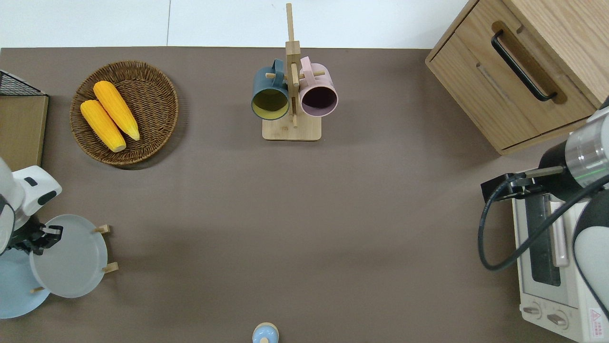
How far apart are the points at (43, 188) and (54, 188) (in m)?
0.01
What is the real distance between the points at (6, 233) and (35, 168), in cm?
16.3
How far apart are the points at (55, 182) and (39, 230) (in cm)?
10.6
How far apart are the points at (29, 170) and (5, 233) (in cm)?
15.6
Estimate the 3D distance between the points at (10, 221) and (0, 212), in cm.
2.9
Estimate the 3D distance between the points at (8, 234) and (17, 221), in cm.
8.1
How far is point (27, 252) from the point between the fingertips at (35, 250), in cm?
2.4
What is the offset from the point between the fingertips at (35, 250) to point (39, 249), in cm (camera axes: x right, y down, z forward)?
2.0, -0.4, -1.5
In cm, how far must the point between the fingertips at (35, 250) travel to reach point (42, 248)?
3.1
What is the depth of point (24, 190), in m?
0.53
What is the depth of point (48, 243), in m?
0.64
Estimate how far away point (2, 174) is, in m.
0.46
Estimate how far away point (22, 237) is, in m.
0.57
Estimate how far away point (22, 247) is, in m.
0.64
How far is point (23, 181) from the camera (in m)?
0.55
